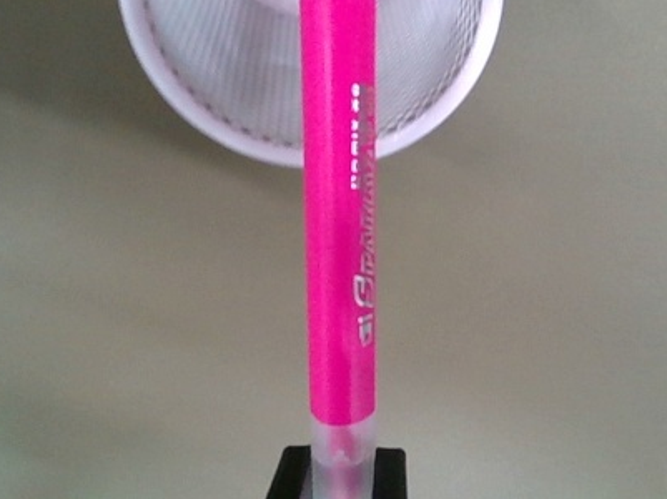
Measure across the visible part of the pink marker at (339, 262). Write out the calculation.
Real size ≈ 1.4 cm
Endpoints: (306, 262), (375, 262)
Size in pixels = 375 - 306 = 69 px
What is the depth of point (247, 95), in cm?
20.7
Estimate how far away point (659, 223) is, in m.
0.34
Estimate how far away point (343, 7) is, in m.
0.12
